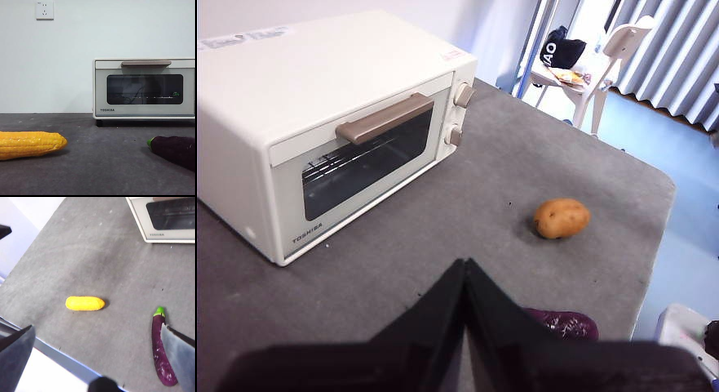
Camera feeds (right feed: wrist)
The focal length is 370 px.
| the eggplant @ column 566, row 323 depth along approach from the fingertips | 10.1 in |
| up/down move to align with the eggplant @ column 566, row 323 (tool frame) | 8.9 in down |
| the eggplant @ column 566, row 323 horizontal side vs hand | right |
